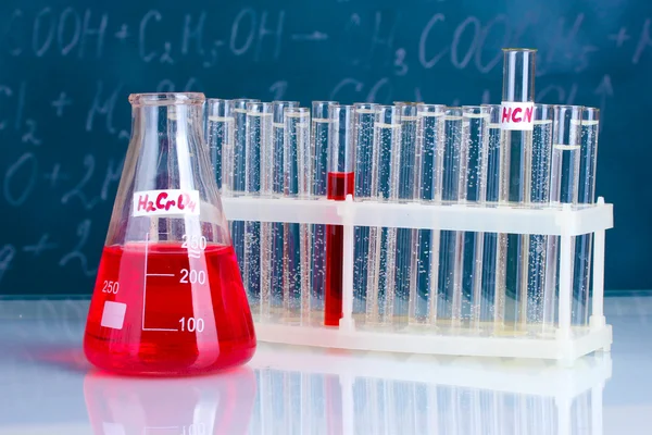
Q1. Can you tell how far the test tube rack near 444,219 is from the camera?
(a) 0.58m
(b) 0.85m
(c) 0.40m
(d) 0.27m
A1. b

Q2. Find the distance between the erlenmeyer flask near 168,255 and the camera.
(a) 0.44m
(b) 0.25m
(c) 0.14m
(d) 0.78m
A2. d

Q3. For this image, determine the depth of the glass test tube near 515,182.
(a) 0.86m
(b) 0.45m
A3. a

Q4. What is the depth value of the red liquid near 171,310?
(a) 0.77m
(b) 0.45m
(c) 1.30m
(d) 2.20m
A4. a

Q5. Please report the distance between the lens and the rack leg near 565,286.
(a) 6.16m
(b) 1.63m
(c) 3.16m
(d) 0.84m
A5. d

